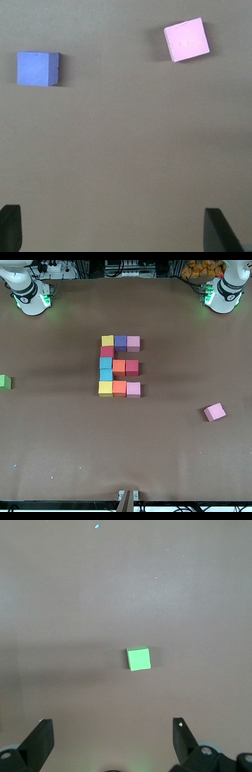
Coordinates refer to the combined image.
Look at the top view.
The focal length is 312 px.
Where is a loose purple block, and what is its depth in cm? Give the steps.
Pixel: (37, 67)
Edge pixels: (17, 69), (58, 69)
Span in the image = 58 - 17 = 41 px
Physical span ~ 7.5 cm
Depth = focal length * physical span / span in the image = 312 * 7.5 / 41 = 57.1 cm
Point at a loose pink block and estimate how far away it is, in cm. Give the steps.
Pixel: (187, 39)
Edge pixels: (168, 45), (206, 35)
Span in the image = sqrt((206 - 168)**2 + (45 - 35)**2) = 39 px
Physical span ~ 6.5 cm
Depth = focal length * physical span / span in the image = 312 * 6.5 / 39 = 52.0 cm
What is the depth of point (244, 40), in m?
0.574
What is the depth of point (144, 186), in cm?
64.8
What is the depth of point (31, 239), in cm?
69.4
